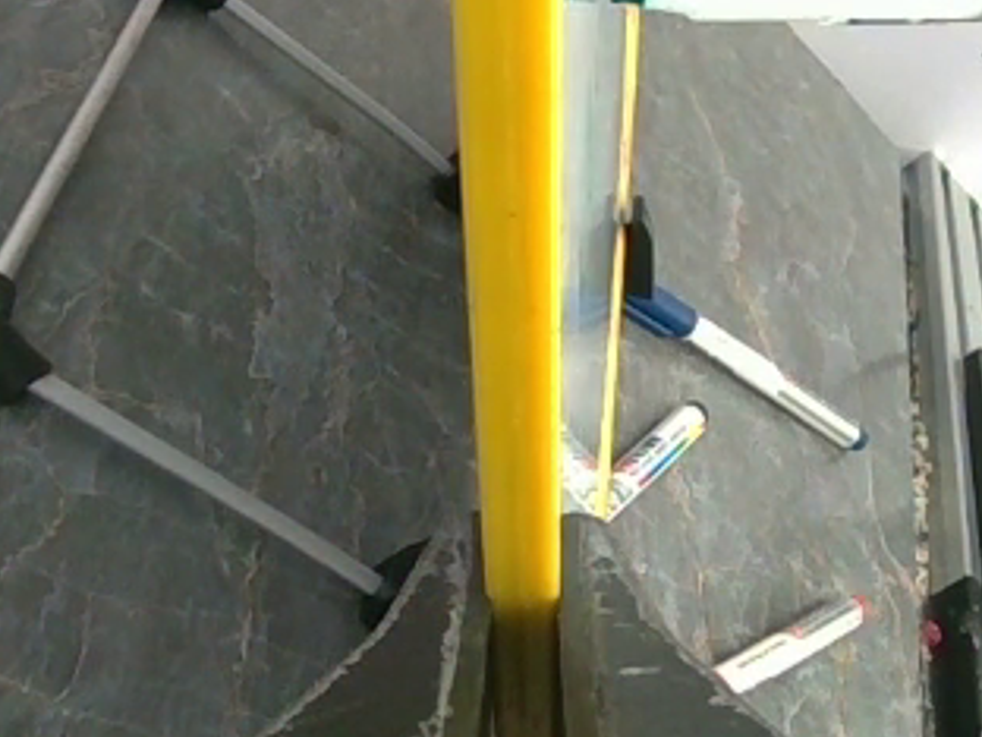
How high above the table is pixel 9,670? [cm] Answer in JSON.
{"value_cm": 0.0}
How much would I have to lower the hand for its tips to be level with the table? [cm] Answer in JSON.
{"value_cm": 11.2}
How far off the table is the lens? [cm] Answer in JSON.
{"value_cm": 20.0}
